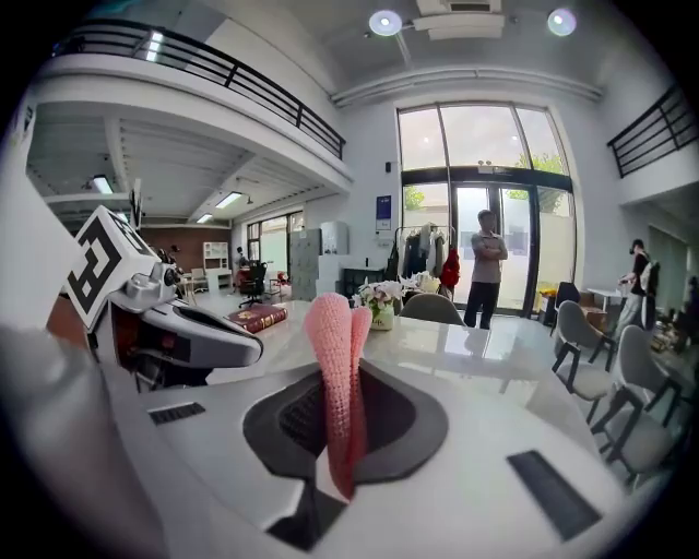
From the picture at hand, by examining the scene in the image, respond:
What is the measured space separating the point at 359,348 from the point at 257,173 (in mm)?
3770

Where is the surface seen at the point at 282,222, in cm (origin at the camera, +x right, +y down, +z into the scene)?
(-213.1, -166.7, 453.7)

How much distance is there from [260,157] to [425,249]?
121.19 inches

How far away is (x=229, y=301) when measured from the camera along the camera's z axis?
3633mm

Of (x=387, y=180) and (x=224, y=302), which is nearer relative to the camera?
(x=387, y=180)

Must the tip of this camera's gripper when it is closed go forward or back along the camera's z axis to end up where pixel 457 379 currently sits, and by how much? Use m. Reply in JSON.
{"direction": "forward", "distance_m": 0.210}

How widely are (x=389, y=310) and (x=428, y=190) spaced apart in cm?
325.9

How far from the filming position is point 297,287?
373.3cm

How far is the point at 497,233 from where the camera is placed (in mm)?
2370

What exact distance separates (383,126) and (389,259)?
9.751 ft

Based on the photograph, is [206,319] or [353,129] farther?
[353,129]

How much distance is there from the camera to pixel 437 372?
35.0cm

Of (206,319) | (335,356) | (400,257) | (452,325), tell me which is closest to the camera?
(335,356)

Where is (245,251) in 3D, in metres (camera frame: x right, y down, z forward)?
(-3.783, -0.916, 5.081)

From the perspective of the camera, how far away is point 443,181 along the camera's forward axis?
2650 mm

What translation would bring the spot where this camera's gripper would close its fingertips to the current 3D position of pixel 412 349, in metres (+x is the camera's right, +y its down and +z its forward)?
(0.187, 0.168, 0.358)

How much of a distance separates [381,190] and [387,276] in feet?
5.674

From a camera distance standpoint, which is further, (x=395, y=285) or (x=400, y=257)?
(x=400, y=257)

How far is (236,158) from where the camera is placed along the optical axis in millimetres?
1964

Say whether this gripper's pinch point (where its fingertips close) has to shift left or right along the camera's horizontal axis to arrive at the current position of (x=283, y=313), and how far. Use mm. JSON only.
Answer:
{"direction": "left", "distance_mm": 299}

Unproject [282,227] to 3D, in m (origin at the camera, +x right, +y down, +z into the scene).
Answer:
(-2.121, -1.497, 4.540)

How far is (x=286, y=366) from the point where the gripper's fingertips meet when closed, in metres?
0.364

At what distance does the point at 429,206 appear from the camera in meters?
2.896

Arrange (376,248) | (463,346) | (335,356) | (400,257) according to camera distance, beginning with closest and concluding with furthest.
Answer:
1. (335,356)
2. (463,346)
3. (400,257)
4. (376,248)

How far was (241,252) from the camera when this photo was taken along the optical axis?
4819 mm

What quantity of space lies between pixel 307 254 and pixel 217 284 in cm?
392.8

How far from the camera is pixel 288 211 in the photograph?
14.215 feet
